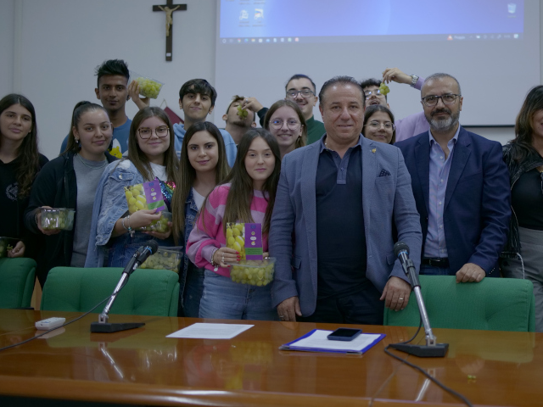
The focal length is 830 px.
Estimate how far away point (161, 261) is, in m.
3.33
